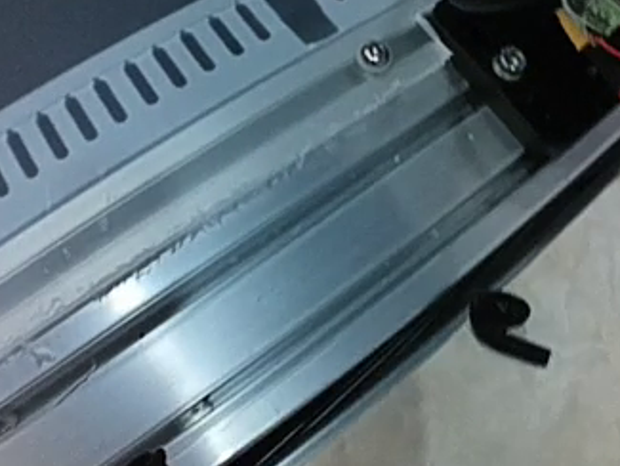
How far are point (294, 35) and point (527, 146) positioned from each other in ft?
0.290

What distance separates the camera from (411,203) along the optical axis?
202 millimetres

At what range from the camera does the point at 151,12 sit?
210 millimetres

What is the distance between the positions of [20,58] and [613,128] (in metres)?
0.213

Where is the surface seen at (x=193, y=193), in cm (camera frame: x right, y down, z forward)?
(-3.5, -1.1, 19.4)

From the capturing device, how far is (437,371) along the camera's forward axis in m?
0.188

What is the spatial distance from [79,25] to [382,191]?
11.7 cm

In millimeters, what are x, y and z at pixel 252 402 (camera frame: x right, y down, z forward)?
(-17, 47, 179)

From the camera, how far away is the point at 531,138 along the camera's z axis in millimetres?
209

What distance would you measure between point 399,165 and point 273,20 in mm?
67

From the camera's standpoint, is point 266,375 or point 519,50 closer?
point 266,375

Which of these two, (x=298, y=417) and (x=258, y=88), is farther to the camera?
(x=258, y=88)

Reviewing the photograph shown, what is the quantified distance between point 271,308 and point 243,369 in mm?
20

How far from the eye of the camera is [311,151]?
0.664 ft

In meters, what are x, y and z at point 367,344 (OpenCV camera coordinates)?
(0.016, 0.033, 0.188)

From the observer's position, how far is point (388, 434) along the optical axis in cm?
18.1

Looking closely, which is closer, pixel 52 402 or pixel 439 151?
pixel 52 402

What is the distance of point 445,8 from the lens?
21.7 cm

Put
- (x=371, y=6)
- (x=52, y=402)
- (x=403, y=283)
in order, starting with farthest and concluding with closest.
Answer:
1. (x=371, y=6)
2. (x=403, y=283)
3. (x=52, y=402)

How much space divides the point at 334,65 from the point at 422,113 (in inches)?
1.32

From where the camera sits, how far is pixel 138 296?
0.182 metres

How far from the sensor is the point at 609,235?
0.684 feet

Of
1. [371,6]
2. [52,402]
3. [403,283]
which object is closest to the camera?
[52,402]
